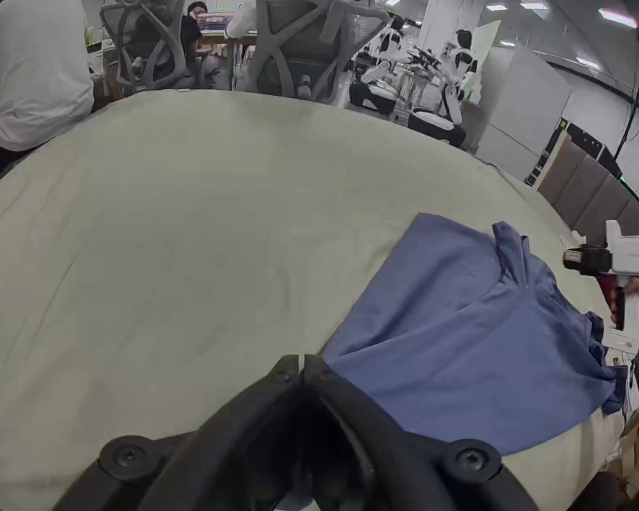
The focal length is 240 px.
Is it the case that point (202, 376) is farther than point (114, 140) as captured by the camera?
No

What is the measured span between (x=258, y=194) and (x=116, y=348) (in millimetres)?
255

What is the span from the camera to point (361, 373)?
161 mm

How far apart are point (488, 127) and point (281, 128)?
10.228ft

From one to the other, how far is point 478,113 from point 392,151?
3.201 meters

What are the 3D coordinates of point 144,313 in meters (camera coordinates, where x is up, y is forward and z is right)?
(-0.052, 0.174, -0.152)

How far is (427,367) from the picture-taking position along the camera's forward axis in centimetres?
19.1

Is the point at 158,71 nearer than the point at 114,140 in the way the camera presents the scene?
No

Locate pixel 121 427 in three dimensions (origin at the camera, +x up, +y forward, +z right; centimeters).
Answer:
(-12.7, 10.7, -14.0)

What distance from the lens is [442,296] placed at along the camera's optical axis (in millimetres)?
258

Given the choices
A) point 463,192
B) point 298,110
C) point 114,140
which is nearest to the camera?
point 114,140

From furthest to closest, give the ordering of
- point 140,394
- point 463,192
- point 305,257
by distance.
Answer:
point 463,192 > point 305,257 > point 140,394

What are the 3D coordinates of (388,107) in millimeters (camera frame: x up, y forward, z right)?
(2130, 3059, 1043)

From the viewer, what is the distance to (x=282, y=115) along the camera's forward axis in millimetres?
607

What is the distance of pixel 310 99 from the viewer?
0.942 m

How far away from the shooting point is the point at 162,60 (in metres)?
0.836

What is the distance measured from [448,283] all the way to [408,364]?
138 millimetres

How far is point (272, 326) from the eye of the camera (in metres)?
0.201

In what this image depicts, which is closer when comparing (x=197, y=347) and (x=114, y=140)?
(x=197, y=347)

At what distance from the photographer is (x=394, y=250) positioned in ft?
0.980

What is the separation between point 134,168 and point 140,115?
0.371 meters

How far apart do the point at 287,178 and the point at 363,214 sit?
13.2cm

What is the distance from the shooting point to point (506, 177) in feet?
2.705
